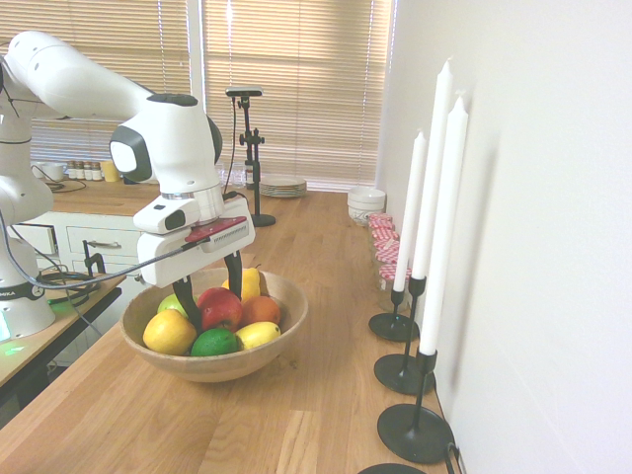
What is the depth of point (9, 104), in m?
0.725
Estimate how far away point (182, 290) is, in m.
0.586
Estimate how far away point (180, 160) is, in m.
0.526
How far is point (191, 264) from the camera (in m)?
0.583
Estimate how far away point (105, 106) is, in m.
0.687
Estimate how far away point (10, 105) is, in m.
0.728
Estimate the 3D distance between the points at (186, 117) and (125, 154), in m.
0.114
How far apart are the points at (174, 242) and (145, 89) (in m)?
0.329
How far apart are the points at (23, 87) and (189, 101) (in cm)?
41.4
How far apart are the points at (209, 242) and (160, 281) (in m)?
0.096
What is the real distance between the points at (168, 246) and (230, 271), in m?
0.137
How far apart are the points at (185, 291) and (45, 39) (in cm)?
50.0
